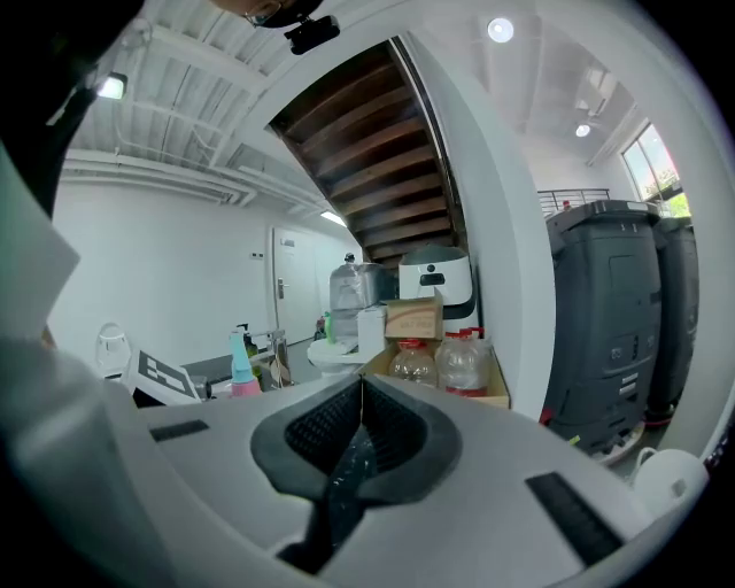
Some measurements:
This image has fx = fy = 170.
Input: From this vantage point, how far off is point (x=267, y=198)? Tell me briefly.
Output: Close to 2.49 m.
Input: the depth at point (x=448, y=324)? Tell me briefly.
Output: About 1.02 m.
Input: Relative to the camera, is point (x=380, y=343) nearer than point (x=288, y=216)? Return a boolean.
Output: True
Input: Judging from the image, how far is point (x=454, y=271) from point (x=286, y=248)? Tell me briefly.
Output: approx 2.72 m
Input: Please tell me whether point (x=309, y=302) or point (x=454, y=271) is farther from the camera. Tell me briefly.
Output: The more distant is point (x=309, y=302).
